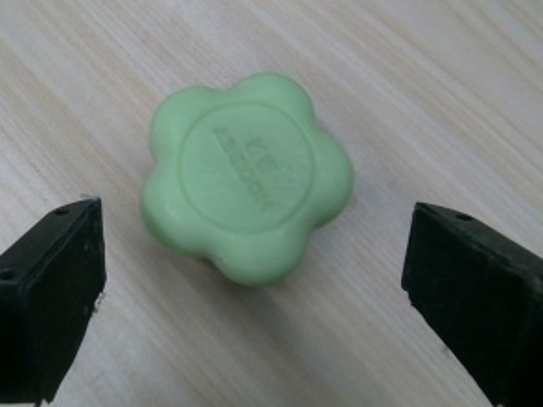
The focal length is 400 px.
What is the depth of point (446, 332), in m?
0.081
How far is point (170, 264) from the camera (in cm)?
14.5
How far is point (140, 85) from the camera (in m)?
0.155
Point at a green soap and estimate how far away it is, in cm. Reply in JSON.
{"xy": [249, 185], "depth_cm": 11.4}
